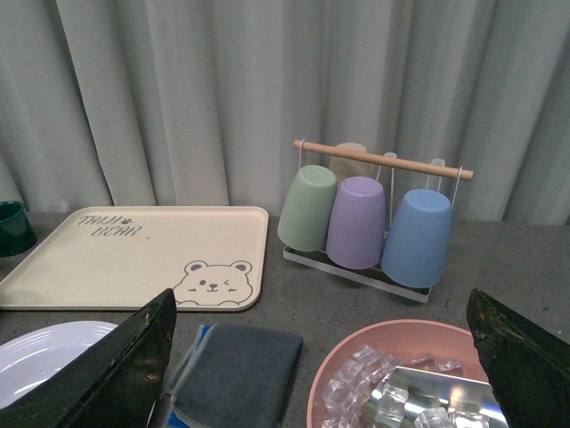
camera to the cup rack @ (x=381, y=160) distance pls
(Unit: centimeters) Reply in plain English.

Looking through the camera, the cup rack @ (x=381, y=160) is about 49.9 cm away.

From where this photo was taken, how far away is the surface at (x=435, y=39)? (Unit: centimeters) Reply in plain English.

The distance from the camera to the surface at (x=435, y=39) is 54.7 cm.

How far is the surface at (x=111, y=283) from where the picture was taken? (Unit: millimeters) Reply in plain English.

The estimated depth of the surface at (x=111, y=283) from the camera is 532 mm.

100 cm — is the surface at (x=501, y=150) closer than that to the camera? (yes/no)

yes

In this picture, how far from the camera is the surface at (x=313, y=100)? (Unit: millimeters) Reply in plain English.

The surface at (x=313, y=100) appears at a camera distance of 588 mm.

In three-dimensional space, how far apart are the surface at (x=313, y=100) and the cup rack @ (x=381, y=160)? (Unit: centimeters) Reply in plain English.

A straight line from the surface at (x=313, y=100) to the cup rack @ (x=381, y=160) would be 17.0 cm long.

